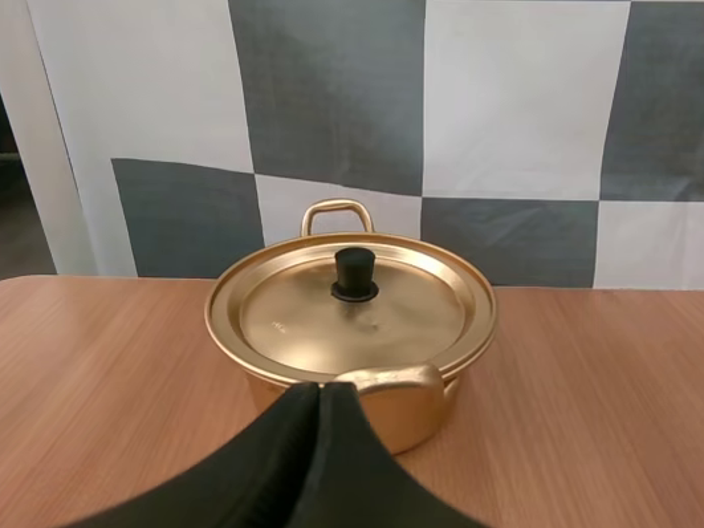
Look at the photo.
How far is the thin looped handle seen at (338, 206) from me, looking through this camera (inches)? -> 15.8 inches
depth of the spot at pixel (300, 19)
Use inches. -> 16.8 inches
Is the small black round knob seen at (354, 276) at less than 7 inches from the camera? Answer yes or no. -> No
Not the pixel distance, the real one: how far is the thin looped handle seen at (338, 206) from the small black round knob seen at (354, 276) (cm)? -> 10.7 centimetres
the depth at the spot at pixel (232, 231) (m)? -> 0.521 metres
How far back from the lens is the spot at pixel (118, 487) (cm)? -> 27.9 centimetres
